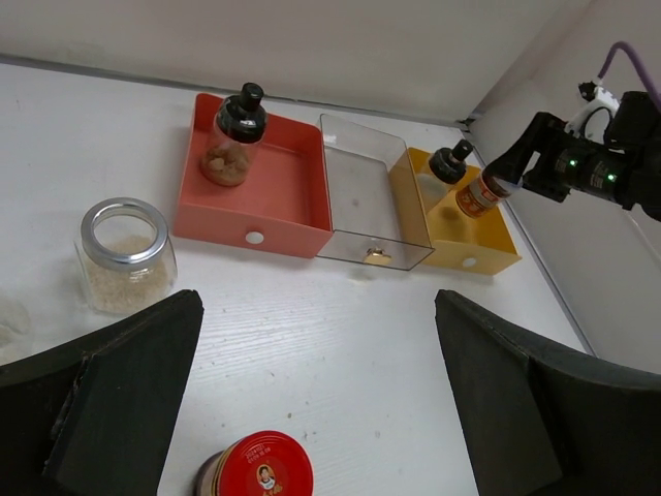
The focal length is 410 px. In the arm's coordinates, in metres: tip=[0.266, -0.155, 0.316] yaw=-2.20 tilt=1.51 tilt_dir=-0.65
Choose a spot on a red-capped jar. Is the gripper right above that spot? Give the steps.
Red-capped jar: at (266, 464)
Going straight down, the gripper lands at: (191, 442)
Gap right in the picture ≈ 0.036 m
Gap up in the picture ≈ -0.032 m
Picture right, in the arm's axes = (cos(yaw), sin(yaw)) = (cos(-2.20), sin(-2.20)) = (-0.589, -0.808)
Picture up, in the arm's axes = (-sin(yaw), cos(yaw)) = (0.808, -0.589)
Move = gap right × picture right + gap up × picture up = 0.036 × (-0.589, -0.808) + (-0.032) × (0.808, -0.589) = (-0.047, -0.010) m
Target = tip + move = (0.266, -0.155) + (-0.047, -0.010) = (0.219, -0.165) m
Length of the move = √((-0.047)² + (-0.010)²) = 0.048 m
Lined up (within 0.02 m)? 0.048 ≥ 0.02, so no
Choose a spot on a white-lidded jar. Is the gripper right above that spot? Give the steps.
White-lidded jar: at (125, 250)
Going straight down, the gripper lands at: (191, 442)
Gap right in the picture ≈ -0.094 m
Gap up in the picture ≈ 0.124 m
Picture right, in the arm's axes = (cos(yaw), sin(yaw)) = (cos(-2.20), sin(-2.20)) = (-0.589, -0.808)
Picture up, in the arm's axes = (-sin(yaw), cos(yaw)) = (0.808, -0.589)
Move = gap right × picture right + gap up × picture up = -0.094 × (-0.589, -0.808) + 0.124 × (0.808, -0.589) = (0.156, 0.003) m
Target = tip + move = (0.266, -0.155) + (0.156, 0.003) = (0.422, -0.152) m
Length of the move = √(0.156² + 0.003²) = 0.156 m
Lined up (within 0.02 m)? 0.156 ≥ 0.02, so no
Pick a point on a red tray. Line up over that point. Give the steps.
Red tray: at (281, 202)
Going straight down, the gripper lands at: (191, 442)
Gap right in the picture ≈ 0.060 m
Gap up in the picture ≈ 0.316 m
Picture right, in the arm's axes = (cos(yaw), sin(yaw)) = (cos(-2.20), sin(-2.20)) = (-0.589, -0.808)
Picture up, in the arm's axes = (-sin(yaw), cos(yaw)) = (0.808, -0.589)
Move = gap right × picture right + gap up × picture up = 0.060 × (-0.589, -0.808) + 0.316 × (0.808, -0.589) = (0.220, -0.235) m
Target = tip + move = (0.266, -0.155) + (0.220, -0.235) = (0.486, -0.390) m
Length of the move = √(0.220² + (-0.235)²) = 0.322 m
Lined up to begin with (within 0.02 m)? 0.322 ≥ 0.02, so no
